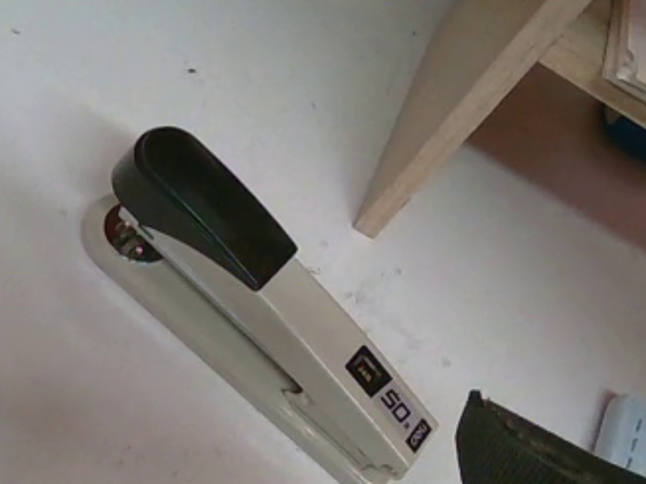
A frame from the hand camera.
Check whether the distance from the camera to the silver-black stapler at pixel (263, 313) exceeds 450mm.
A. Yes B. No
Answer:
B
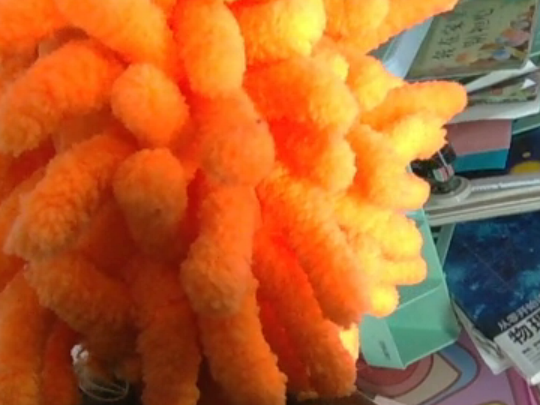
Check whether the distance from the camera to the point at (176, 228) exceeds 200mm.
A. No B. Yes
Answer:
A
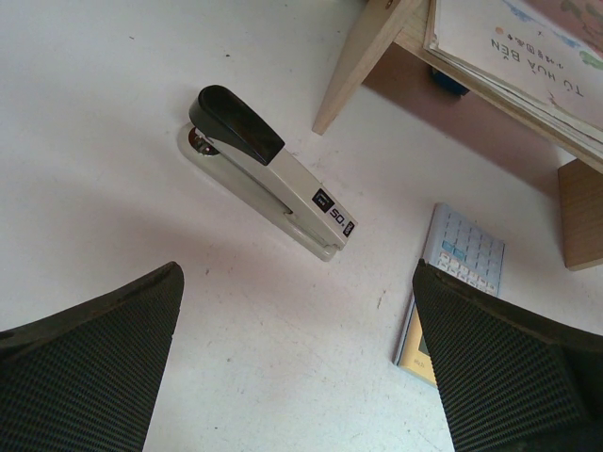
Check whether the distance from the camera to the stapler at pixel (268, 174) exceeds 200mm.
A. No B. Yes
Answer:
B
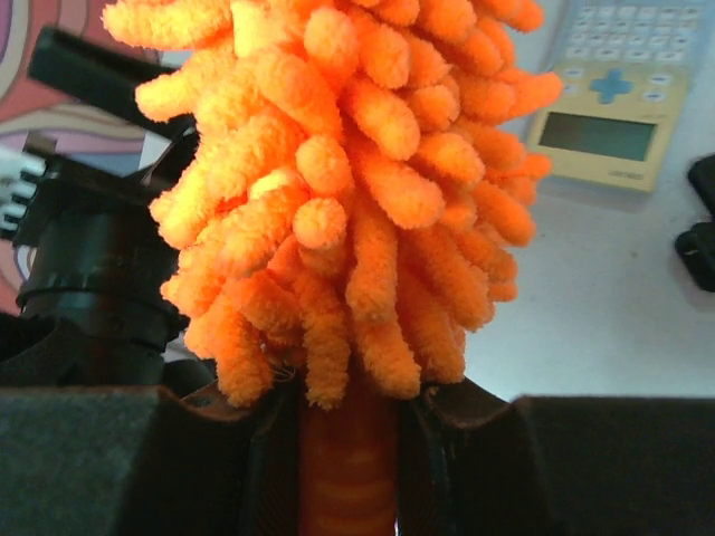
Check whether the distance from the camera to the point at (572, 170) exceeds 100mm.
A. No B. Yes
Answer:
B
